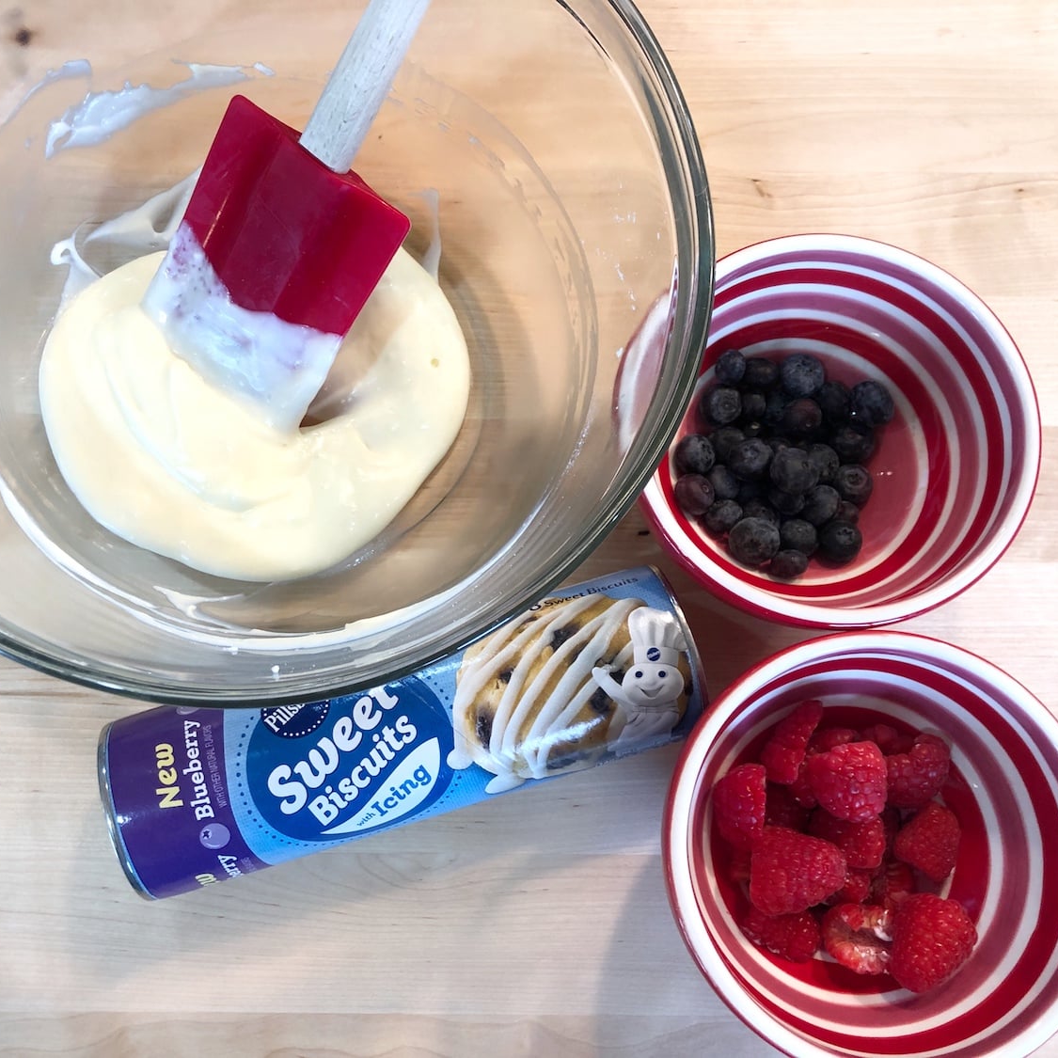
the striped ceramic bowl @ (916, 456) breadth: 12.0 cm
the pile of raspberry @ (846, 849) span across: 7.6 cm
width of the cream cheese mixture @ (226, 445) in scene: 12.3 cm
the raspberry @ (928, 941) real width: 2.4 cm
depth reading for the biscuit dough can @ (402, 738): 40.4 cm
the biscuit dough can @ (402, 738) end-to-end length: 18.5 cm
